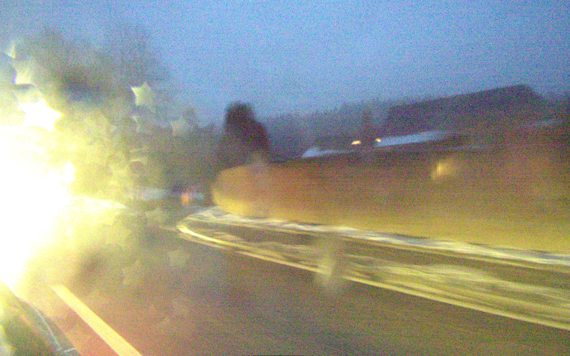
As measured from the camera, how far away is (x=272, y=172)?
9092 mm

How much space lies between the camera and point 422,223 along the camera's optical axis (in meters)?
6.19

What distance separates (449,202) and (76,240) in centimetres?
2583

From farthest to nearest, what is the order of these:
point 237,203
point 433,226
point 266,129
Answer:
point 266,129 → point 237,203 → point 433,226

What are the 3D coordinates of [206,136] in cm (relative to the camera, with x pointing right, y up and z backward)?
(-1899, 1007, -7552)

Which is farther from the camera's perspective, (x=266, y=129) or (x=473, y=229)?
(x=266, y=129)

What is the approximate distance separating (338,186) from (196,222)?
5.26 meters

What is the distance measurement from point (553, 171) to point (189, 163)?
187ft

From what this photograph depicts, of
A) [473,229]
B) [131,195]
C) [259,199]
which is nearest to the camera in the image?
[473,229]

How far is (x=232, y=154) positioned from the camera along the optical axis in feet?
62.9

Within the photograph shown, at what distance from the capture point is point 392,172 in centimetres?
658

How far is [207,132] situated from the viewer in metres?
73.4

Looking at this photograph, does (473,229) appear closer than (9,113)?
Yes

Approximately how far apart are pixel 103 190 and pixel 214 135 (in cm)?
5363

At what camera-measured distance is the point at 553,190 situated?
4.82 metres

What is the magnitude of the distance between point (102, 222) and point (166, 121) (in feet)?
80.9

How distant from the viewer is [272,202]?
9.08m

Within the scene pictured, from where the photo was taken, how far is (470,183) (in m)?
5.61

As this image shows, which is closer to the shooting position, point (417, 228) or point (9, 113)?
point (417, 228)

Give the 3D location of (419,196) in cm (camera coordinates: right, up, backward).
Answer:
(292, -39, -622)

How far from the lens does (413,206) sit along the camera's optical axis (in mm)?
6314

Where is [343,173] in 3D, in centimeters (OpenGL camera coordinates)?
(159, 9, -746)

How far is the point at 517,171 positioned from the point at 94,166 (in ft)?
95.7
